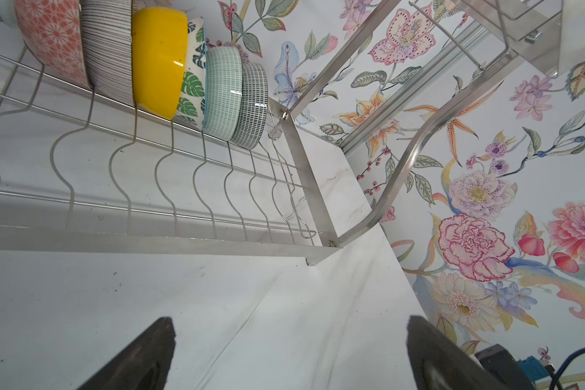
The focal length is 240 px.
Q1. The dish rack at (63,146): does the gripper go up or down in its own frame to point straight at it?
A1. up

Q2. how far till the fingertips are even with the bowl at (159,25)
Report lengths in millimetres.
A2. 216 millimetres

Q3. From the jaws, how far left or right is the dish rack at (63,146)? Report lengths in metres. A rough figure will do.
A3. left by 0.22 metres

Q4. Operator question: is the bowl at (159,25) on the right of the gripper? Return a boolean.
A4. false

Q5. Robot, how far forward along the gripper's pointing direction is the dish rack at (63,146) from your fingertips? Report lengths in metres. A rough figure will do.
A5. 0.16 metres

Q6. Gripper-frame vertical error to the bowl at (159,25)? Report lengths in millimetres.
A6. up by 120 millimetres

